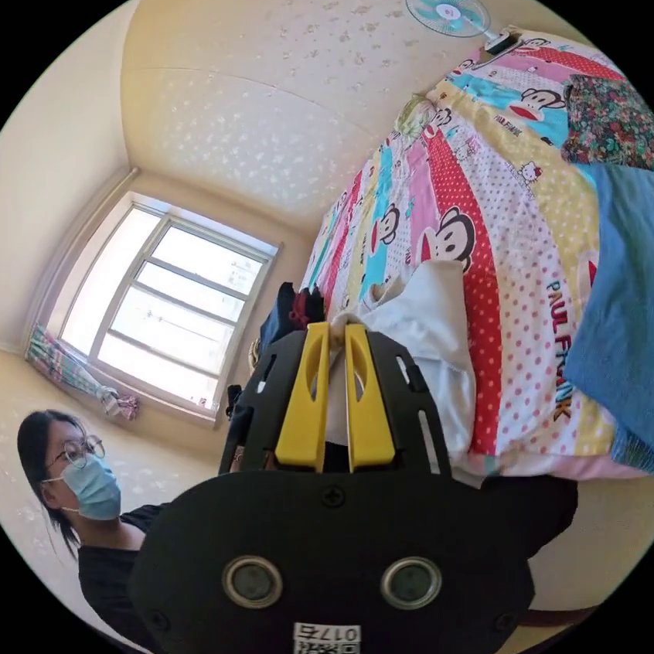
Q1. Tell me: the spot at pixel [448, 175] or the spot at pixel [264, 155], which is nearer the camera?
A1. The spot at pixel [448, 175].

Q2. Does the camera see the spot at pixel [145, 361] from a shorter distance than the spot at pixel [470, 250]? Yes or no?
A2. No.

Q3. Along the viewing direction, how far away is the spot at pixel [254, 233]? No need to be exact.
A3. Approximately 2.1 m.

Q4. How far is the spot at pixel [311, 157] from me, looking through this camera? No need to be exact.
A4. Approximately 1.5 m.

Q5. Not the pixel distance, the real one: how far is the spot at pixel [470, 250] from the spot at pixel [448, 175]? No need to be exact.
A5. Approximately 0.3 m.

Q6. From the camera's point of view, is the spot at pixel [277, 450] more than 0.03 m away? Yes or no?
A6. Yes.

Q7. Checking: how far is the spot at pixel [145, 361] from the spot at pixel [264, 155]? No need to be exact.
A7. Approximately 2.2 m.

